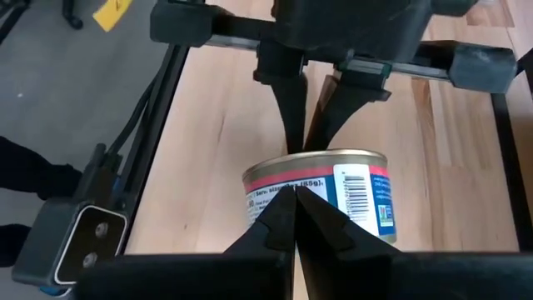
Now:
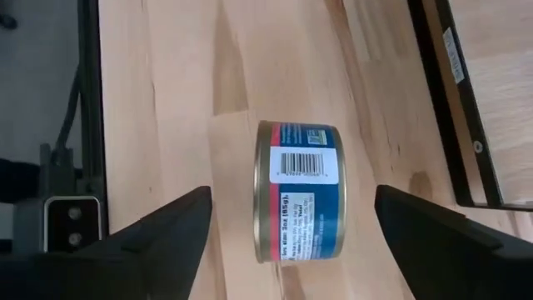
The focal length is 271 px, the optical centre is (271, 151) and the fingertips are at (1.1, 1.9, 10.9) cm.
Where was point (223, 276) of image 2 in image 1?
out of view
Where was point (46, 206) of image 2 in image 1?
[81, 212]
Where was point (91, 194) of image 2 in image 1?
[122, 212]
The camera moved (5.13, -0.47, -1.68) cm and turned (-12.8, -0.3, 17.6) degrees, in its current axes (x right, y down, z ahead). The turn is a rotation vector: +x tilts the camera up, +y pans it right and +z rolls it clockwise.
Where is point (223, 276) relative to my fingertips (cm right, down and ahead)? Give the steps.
Match in image 1: out of view, so can't triangulate
Depth: about 20.5 cm
Right of the camera = (x - centre x) * depth / focal length = (223 - 271) * 20.5 / 271 = -3.6 cm
Down from the camera = (y - centre y) * depth / focal length = (276 - 151) * 20.5 / 271 = 9.5 cm
From the fingertips = (right, down, depth) - fingertips = (-3.6, 9.5, 20.5) - (1.1, 1.9, 10.9) = (-4.7, 7.6, 9.6) cm
Is that point where the fingertips would close? no
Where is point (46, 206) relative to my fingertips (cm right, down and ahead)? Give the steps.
Match in image 1: (81, 212)
Lens distortion: small
Without the rotation = (81, 212) rotated by (12.8, 0.3, -17.6) degrees = (109, 203)
Parallax in x = 109 - 46 = 63 px
Pixels from centre = 109 - 271 = -162 px
Depth = (focal length * move right - pixels from centre * move ahead) / parallax = (271 * 5.13 - (-162) * (-1.68)) / 63 = (1390.23 - 272.16) / 63 = 1118.07 / 63 = 17.7 cm
Right of the camera: about -14.9 cm
Down from the camera: about 3.6 cm
From the fingertips = (right, down, depth) - fingertips = (-14.9, 3.6, 17.7) - (1.1, 1.9, 10.9) = (-16.0, 1.7, 6.8) cm
Is that point where the fingertips would close? no
